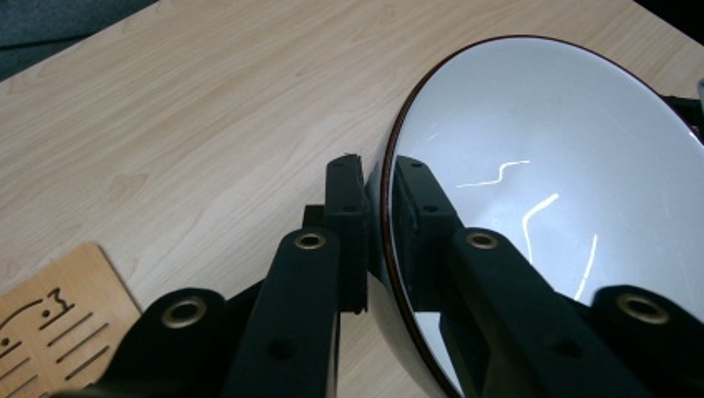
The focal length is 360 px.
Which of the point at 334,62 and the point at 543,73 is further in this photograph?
the point at 334,62

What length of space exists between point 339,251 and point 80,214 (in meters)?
0.33

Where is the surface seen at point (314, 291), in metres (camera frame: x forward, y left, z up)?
(0.063, 0.007, -0.016)

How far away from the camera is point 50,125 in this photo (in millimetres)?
343

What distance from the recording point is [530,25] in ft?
1.33

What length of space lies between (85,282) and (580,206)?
1.150 feet

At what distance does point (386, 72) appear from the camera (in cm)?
37.5

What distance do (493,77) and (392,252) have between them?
0.10m

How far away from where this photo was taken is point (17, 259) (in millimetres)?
296

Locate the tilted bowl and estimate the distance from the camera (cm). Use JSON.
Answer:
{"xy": [540, 166], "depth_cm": 17.6}

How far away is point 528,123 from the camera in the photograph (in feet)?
0.55

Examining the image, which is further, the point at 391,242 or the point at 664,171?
the point at 664,171

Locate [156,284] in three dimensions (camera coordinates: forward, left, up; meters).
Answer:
(0.292, 0.159, -0.070)

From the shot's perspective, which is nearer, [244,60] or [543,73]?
[543,73]

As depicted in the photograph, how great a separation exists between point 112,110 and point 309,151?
0.659 feet

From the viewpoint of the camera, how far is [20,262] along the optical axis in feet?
0.97

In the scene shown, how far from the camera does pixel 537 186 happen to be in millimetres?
179

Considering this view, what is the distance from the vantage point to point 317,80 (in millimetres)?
370
